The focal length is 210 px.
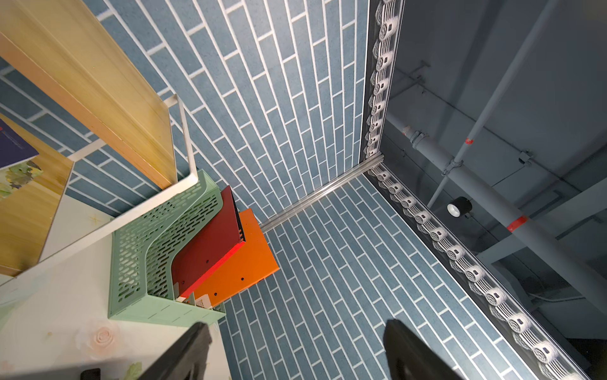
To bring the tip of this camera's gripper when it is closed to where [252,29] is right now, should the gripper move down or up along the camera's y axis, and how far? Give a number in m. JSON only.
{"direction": "up", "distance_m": 0.376}

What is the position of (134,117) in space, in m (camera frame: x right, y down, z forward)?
(-0.164, -0.081, 0.215)

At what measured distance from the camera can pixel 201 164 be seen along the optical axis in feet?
1.994

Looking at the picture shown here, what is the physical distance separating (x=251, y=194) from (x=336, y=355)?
1.987ft

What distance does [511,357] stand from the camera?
60.5 cm

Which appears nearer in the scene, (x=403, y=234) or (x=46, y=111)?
(x=46, y=111)

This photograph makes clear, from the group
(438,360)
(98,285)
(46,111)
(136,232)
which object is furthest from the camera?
(136,232)

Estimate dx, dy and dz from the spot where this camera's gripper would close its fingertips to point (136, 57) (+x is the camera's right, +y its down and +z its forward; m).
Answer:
(-0.285, -0.293, 0.283)

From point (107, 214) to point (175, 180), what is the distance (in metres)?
0.498

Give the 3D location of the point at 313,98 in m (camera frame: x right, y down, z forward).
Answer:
(0.048, -0.282, 0.613)

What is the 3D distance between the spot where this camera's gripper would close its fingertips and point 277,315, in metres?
0.819

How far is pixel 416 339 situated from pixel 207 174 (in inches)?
24.63

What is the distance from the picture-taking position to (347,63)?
0.581m

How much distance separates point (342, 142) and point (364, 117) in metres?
0.110

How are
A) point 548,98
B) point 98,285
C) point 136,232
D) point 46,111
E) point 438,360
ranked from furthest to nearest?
1. point 548,98
2. point 136,232
3. point 98,285
4. point 46,111
5. point 438,360

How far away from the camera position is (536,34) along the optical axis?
1.104 m

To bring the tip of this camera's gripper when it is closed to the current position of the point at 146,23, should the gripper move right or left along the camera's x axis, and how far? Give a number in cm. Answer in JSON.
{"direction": "left", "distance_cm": 25.0}

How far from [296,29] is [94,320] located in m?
0.694

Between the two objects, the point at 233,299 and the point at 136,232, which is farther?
the point at 233,299

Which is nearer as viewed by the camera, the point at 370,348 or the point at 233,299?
the point at 370,348

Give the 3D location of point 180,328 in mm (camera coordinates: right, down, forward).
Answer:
(-337, 338, 613)

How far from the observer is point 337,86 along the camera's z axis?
620mm

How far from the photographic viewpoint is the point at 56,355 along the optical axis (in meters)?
0.338

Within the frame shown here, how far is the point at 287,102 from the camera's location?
23.03 inches

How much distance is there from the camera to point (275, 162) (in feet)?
2.407

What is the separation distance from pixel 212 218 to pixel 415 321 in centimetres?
71.7

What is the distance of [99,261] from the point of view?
484 millimetres
